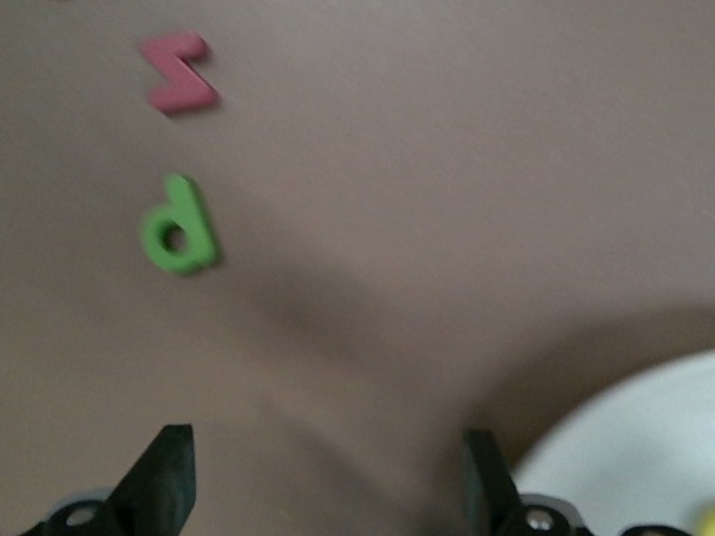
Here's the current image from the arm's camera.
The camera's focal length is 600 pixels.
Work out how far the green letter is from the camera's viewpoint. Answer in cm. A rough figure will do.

21 centimetres

